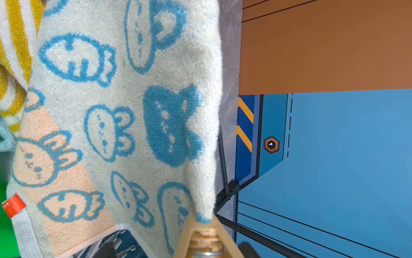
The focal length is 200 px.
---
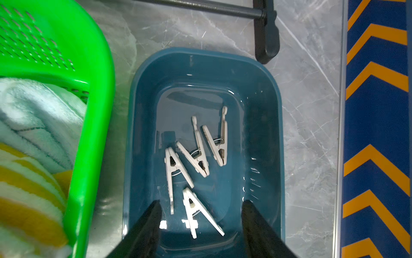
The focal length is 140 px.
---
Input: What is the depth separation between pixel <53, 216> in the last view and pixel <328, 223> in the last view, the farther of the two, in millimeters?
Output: 169 mm
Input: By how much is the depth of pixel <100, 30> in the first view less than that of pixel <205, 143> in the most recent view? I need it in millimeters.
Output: 67 mm
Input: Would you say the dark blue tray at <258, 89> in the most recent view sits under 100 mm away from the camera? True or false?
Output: false
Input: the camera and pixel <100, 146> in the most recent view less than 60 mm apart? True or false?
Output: false
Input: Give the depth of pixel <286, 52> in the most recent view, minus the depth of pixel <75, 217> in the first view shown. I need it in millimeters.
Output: 56 mm
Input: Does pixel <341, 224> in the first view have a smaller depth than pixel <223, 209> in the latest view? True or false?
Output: false
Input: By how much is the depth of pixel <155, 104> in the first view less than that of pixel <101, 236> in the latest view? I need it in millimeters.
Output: 56 mm
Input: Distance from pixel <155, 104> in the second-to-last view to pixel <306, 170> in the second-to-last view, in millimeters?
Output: 552 mm
